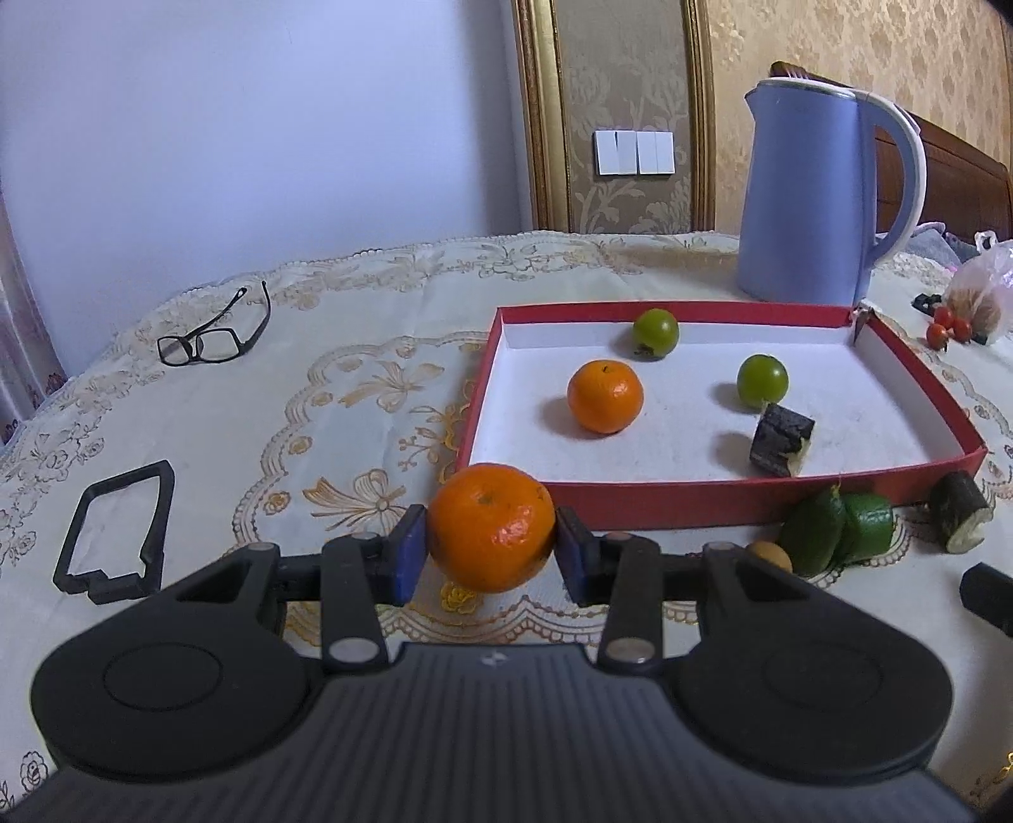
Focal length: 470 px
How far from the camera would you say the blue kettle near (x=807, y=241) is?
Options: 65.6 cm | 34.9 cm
34.9 cm
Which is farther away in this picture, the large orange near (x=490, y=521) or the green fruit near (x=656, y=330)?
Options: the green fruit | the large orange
the green fruit
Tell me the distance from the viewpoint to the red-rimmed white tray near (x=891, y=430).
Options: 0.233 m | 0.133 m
0.233 m
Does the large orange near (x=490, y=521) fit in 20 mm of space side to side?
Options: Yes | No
No
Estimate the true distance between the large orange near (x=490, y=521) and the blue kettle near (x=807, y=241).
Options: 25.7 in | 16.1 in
16.1 in
